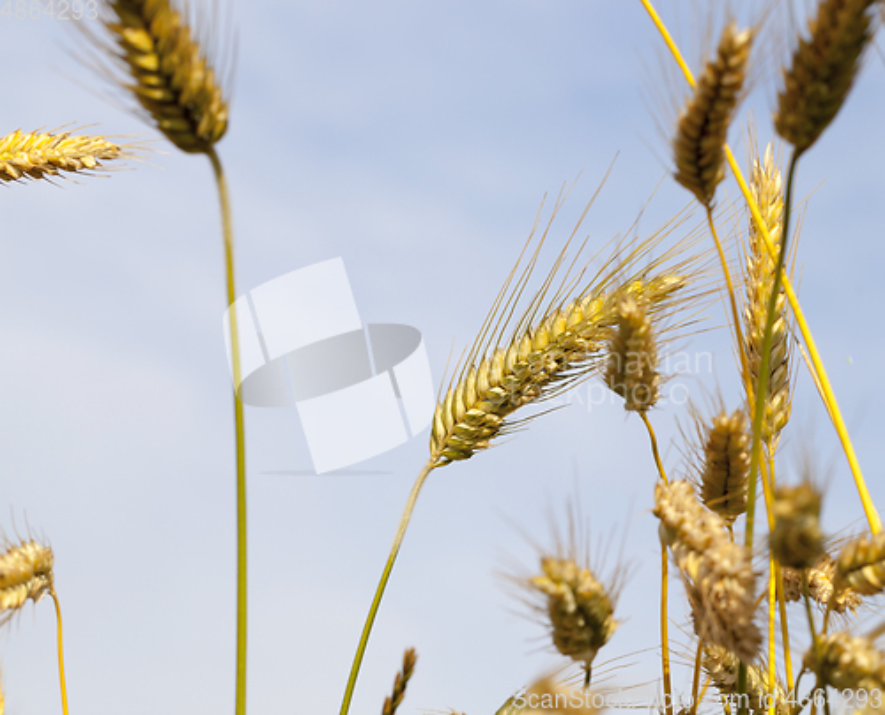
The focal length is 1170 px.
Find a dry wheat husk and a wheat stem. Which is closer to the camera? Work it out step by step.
Dry wheat husk: at (760, 301), depth ~ 37.7 cm
Wheat stem: at (767, 349), depth ~ 26.0 cm
Comparison: 26.0 < 37.7
Closer to the camera: wheat stem
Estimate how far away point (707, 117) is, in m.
0.28
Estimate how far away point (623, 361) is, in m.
0.32
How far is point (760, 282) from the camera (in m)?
0.38
